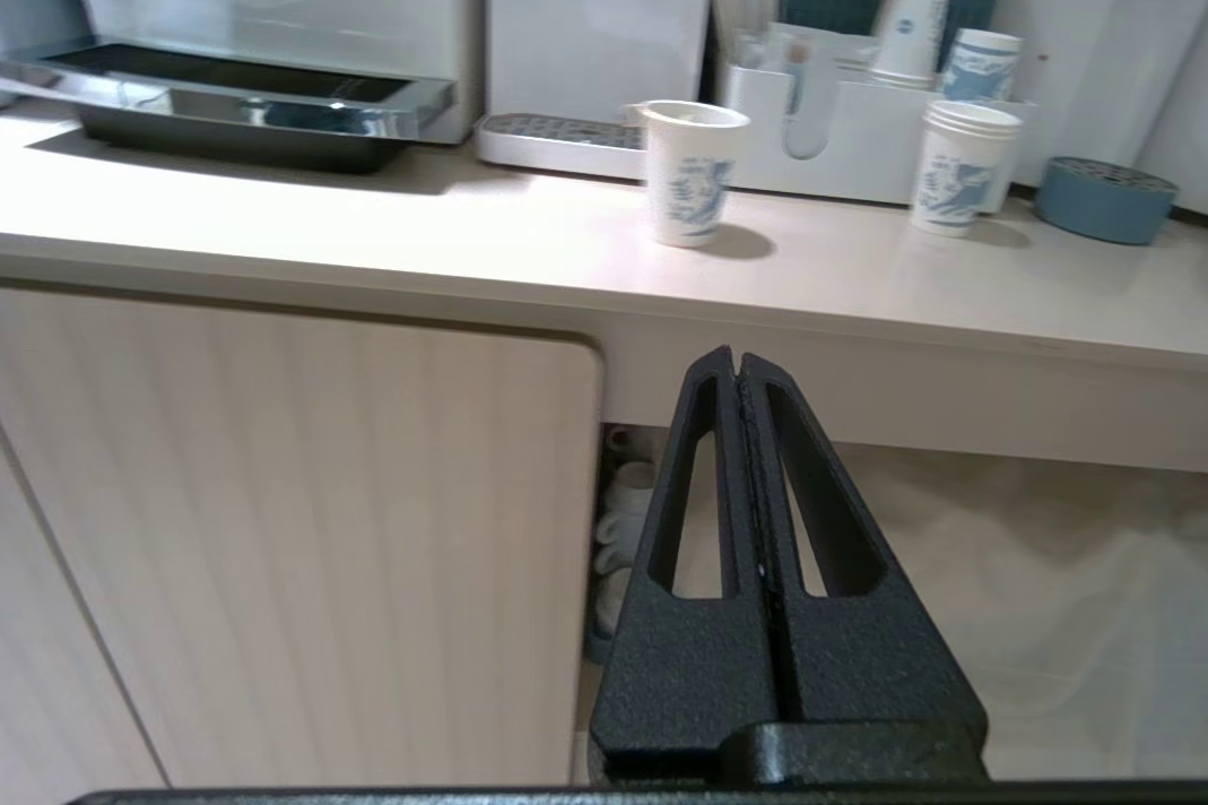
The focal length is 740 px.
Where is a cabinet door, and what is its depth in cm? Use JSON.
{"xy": [287, 524], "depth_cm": 55.7}
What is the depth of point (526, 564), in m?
0.59
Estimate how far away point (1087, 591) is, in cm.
78.0
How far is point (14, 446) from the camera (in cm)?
51.5
